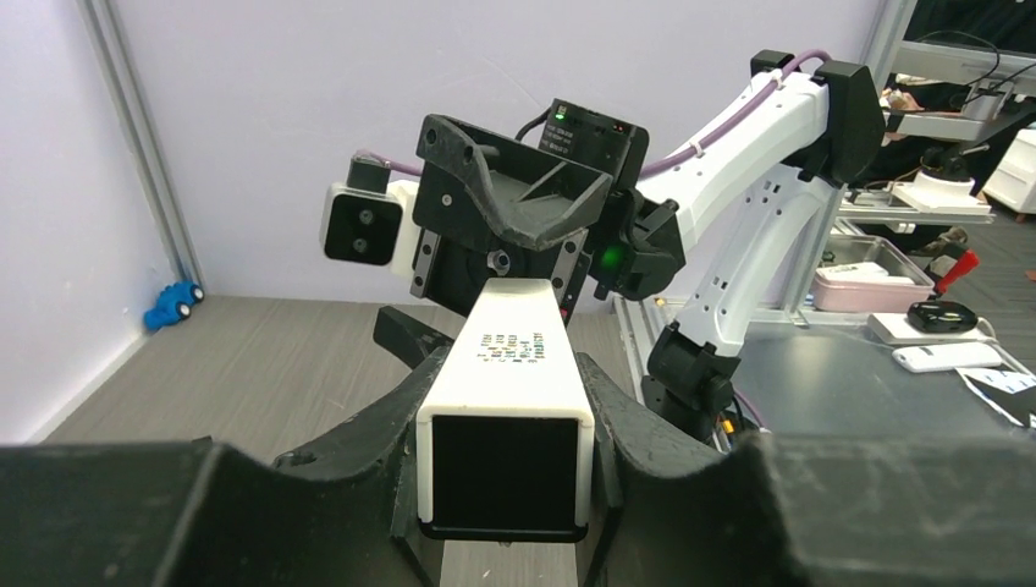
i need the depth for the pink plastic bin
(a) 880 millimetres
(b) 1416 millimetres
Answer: (a)
